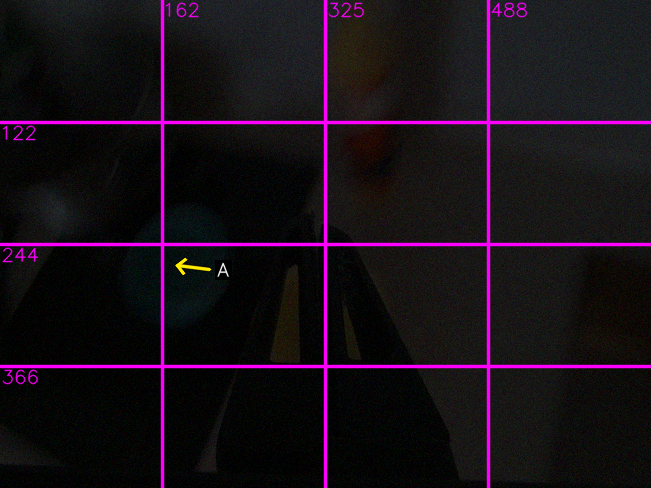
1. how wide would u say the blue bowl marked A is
0.119m.
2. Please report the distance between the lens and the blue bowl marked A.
0.487m.
